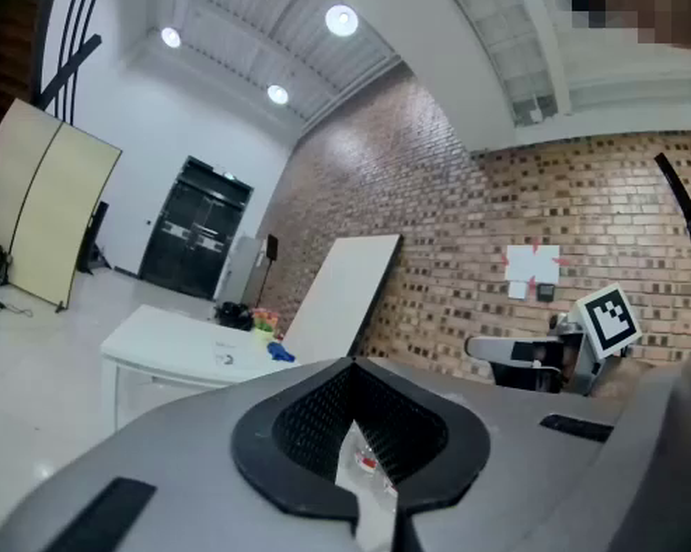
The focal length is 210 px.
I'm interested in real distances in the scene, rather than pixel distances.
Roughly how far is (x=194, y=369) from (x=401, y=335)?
50.35 inches

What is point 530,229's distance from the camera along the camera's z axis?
0.998 m

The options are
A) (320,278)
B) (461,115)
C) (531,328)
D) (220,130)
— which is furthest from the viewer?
(220,130)

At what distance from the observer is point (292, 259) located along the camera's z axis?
3.225 meters

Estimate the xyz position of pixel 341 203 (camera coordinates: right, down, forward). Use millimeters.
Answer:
(-56, -938, 2642)

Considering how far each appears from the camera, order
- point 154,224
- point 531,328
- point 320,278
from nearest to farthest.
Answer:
point 531,328 < point 320,278 < point 154,224

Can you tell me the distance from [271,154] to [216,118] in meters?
1.858

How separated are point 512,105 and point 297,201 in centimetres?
359.1

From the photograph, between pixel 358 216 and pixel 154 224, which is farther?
pixel 154 224

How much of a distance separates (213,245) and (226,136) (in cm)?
299.8

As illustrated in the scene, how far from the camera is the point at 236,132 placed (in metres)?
4.682

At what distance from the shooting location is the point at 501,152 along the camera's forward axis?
1.205 metres

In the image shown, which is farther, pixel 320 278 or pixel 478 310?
pixel 320 278

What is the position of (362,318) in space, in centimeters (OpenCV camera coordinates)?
(12.1, 31.2, 152.6)

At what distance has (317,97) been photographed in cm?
463.6

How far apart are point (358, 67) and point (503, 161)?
4563mm

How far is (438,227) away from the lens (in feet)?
4.939

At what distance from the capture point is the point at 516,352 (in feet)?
0.671

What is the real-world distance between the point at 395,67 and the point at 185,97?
526.1 cm

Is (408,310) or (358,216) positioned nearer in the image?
(408,310)

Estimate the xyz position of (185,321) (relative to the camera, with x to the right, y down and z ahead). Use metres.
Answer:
(-0.854, 0.261, 0.985)

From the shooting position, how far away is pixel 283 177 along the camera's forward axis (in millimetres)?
5358

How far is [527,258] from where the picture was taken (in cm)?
98.7
